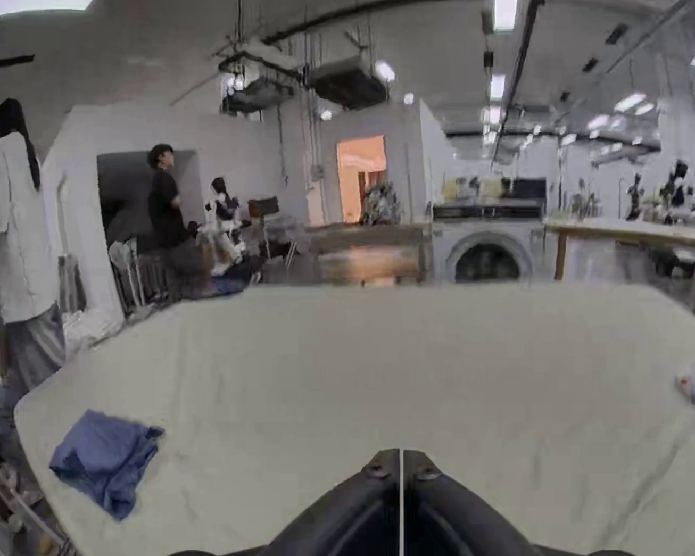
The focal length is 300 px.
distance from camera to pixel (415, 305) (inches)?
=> 36.0
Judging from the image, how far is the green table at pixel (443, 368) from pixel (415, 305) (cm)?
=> 38.2
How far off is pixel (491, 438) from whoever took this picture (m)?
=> 0.345
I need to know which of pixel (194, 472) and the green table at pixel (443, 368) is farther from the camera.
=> green table at pixel (443, 368)
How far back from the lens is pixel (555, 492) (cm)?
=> 22.6
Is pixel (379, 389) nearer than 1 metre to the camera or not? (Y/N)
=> Y
